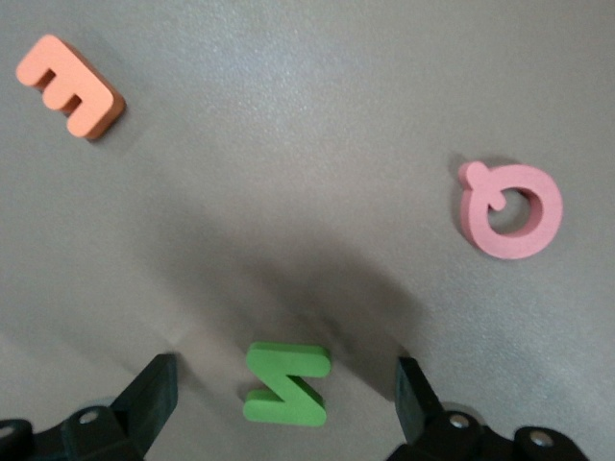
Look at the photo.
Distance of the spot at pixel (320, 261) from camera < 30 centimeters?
Yes
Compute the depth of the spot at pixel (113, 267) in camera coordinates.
Around 14.3 centimeters
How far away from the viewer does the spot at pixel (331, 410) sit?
Around 14.9 centimeters
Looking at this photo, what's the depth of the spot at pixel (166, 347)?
Around 14.7 centimeters
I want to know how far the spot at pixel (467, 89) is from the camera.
Around 13.0 centimeters
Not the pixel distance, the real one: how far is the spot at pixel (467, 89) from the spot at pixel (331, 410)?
Around 13.2 centimeters
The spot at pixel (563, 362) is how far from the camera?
Around 14.3 centimeters
